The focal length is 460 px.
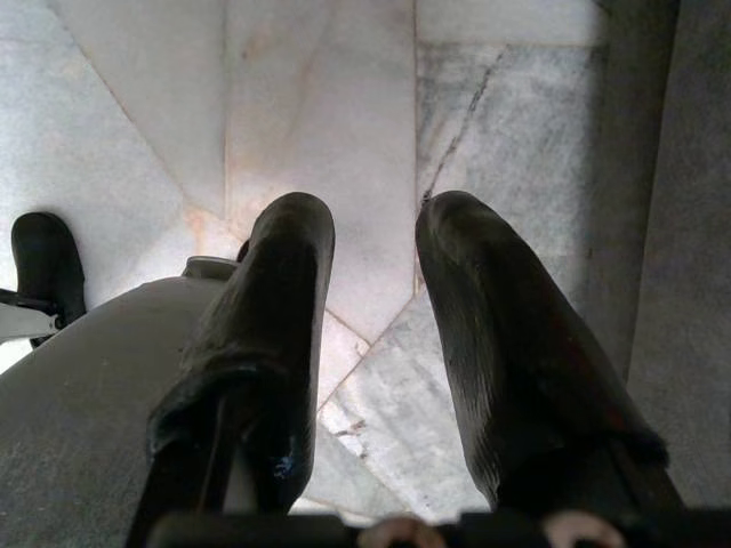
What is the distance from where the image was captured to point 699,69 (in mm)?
365

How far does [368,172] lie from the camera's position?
0.628 metres

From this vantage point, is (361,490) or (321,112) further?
(361,490)

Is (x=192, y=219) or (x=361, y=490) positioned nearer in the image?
(x=192, y=219)

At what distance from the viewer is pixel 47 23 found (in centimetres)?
56.7

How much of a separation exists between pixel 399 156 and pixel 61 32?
445mm

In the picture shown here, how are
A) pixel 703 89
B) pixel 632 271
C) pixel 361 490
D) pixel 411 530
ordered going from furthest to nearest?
pixel 361 490 > pixel 632 271 > pixel 703 89 > pixel 411 530

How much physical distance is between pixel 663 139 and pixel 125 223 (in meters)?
0.613

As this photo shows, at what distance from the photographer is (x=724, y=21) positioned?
34.2 centimetres

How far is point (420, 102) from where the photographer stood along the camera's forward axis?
24.60 inches

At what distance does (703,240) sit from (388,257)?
36.7cm

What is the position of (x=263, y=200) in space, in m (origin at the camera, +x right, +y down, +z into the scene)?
(-0.132, -0.089, 0.617)

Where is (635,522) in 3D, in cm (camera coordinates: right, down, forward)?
(3.6, 3.4, 6.1)

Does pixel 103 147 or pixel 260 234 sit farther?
pixel 103 147

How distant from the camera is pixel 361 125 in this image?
620 millimetres

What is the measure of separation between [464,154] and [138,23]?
1.471 ft

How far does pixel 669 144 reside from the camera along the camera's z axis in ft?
1.321

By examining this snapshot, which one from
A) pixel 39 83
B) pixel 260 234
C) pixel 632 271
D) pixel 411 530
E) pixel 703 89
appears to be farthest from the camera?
pixel 39 83

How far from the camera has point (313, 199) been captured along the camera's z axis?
0.304ft

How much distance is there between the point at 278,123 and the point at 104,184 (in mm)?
236

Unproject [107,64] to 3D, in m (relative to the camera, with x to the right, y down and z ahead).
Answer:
(-0.317, -0.253, 0.578)

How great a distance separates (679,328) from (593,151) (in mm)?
340

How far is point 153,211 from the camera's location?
1.983 feet
